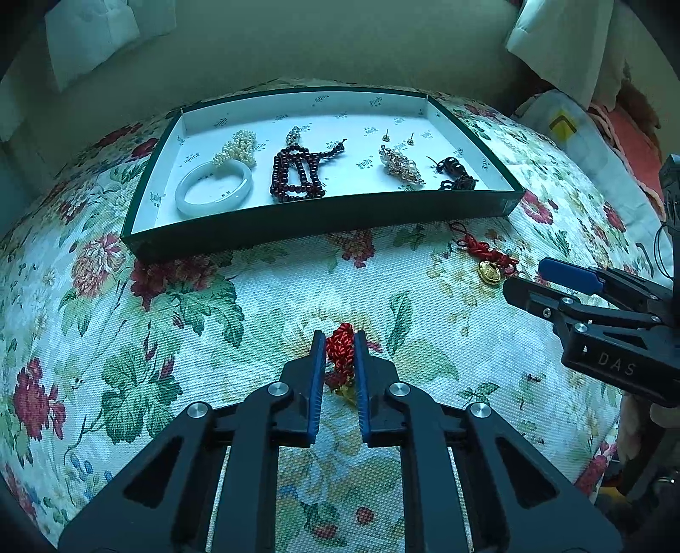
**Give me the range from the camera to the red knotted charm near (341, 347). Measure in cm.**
I'd say 12.1 cm.

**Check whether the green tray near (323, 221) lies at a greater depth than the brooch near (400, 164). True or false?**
False.

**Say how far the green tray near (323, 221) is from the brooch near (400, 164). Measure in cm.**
Close to 9.7 cm.

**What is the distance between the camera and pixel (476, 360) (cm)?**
14.4 cm.

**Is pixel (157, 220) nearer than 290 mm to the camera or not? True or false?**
True.

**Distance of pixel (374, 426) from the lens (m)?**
It's 0.067 m away.

